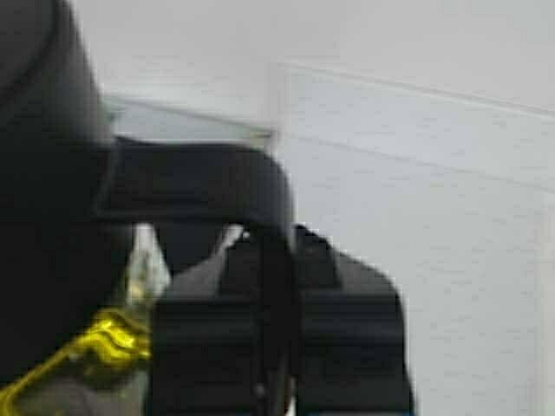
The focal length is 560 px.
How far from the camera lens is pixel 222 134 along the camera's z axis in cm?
60.5
